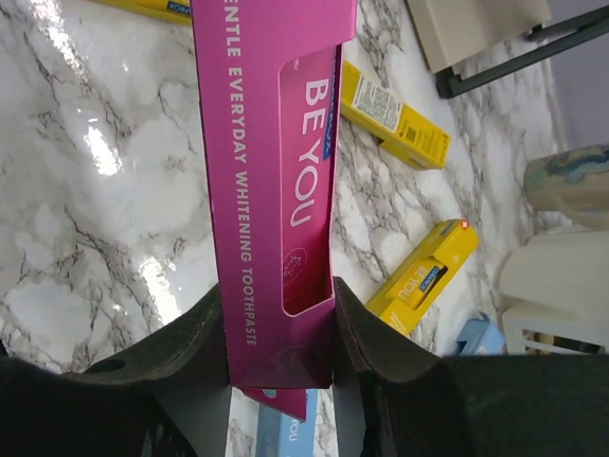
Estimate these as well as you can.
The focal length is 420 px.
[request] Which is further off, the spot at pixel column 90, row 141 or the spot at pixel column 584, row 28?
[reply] spot at pixel column 584, row 28
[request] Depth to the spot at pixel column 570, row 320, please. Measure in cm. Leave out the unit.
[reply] 44.1
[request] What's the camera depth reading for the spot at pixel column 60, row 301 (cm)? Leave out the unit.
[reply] 26.9
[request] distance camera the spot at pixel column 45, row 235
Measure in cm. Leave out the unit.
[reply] 26.5
